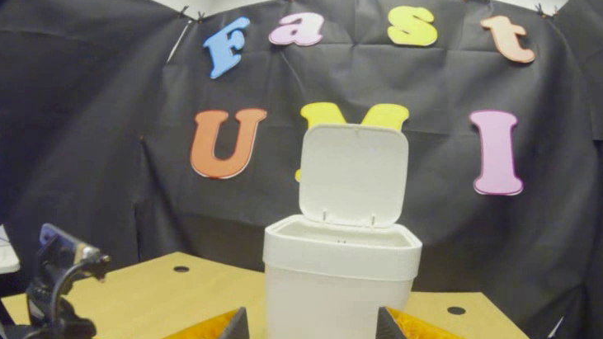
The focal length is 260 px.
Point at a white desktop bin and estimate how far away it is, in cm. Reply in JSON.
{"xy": [342, 256], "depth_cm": 28.7}
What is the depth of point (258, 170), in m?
0.869
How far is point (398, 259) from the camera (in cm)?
28.0
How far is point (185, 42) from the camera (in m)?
0.973
